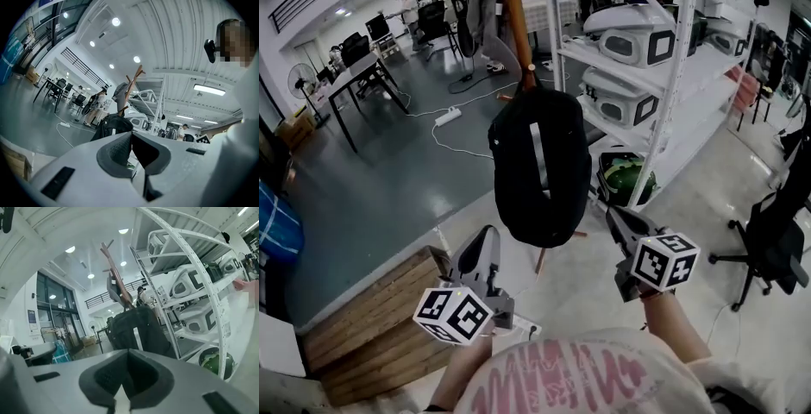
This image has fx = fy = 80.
How much more remote from the camera is the point at (77, 267) than the bag seen at (136, 330), in metres? Round it.
=> 3.5
Can you estimate how far the point at (77, 267) is from the bag seen at (136, 330), in metres? Round it.
=> 5.4
Looking at this photo, what's the depth of the point at (150, 297), in metres? Round it.
=> 2.2
How far off is the point at (70, 319) from whoever took this picture, in metres? Round it.
=> 4.0
Can you tell how far the point at (75, 346) is from the camera, in metres? Round it.
=> 3.4
